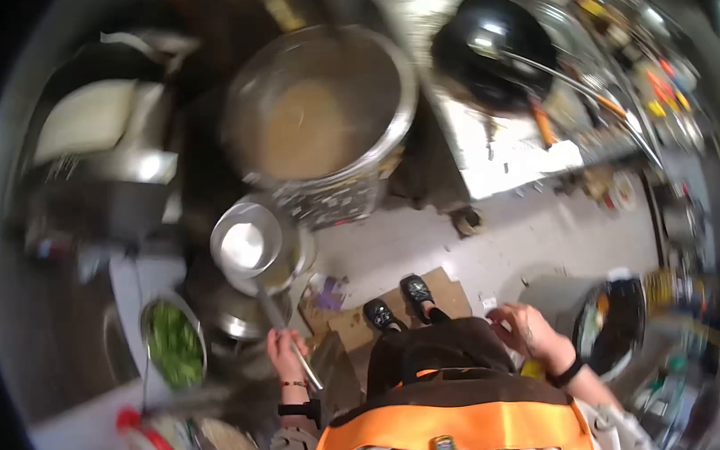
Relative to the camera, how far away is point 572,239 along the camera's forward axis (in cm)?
128.9

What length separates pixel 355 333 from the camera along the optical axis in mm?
1324

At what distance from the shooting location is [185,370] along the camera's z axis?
31.36 inches

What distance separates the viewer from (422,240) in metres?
1.38

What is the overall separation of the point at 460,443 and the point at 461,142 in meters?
0.66

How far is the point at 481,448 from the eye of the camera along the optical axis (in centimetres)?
15.1

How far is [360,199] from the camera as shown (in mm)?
633

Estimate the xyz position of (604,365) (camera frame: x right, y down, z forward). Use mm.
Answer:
(1092, 637, 736)

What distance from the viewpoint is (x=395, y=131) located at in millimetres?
624

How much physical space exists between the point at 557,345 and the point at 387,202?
1129 millimetres

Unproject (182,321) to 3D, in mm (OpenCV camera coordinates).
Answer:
(-726, 367, 875)

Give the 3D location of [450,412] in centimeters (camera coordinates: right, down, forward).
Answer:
(7.7, 17.0, 19.5)

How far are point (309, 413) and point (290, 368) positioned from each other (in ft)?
0.32

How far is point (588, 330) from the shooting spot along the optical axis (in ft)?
2.89

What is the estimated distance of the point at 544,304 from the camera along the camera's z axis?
48.96 inches

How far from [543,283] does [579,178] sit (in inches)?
25.55
